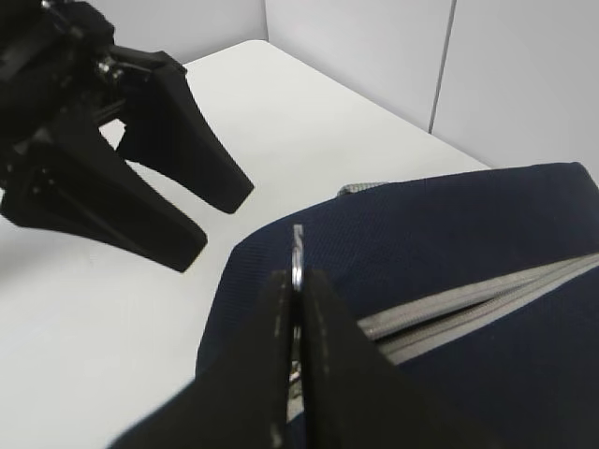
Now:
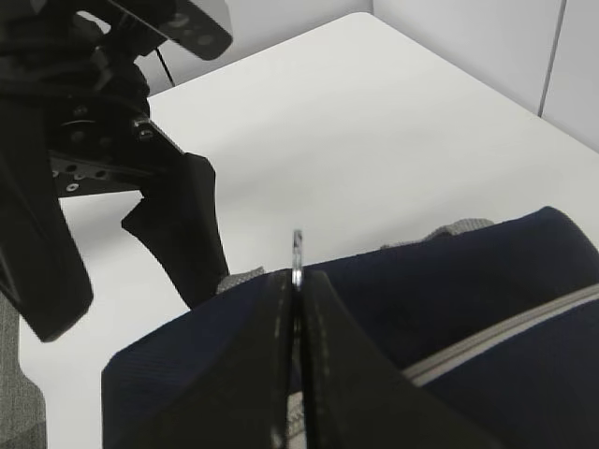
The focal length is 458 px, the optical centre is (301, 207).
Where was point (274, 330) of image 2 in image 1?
on the gripper
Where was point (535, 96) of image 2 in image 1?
[425, 114]
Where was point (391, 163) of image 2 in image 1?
[309, 177]
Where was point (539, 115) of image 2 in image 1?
[429, 132]
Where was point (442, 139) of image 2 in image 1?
[351, 155]
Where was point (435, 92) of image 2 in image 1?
[338, 112]
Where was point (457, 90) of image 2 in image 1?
[357, 111]
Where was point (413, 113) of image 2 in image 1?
[321, 132]
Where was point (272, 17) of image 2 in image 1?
[169, 39]
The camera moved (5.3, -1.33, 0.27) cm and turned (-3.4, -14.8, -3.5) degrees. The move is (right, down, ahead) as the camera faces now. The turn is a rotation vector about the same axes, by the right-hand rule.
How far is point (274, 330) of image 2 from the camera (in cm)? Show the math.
Same point in image 1: it moves with the camera, so can't triangulate
Depth ≈ 8.7 cm
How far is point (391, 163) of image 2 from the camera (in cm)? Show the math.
Same point in image 1: (309, 177)
Lens distortion: small
With the camera's turn undone = (309, 177) rotated by (3.4, 14.8, 3.5) degrees = (434, 152)
Disparity in x = 434 - 391 = 43 px
Pixels from centre = 434 - 301 = 133 px
Depth = (focal length × move right - pixels from centre × move ahead) / disparity = (458 × 5.3 - 133 × 0.27) / 43 = (2427.4 - 35.91) / 43 = 2391.49 / 43 = 55.6 cm
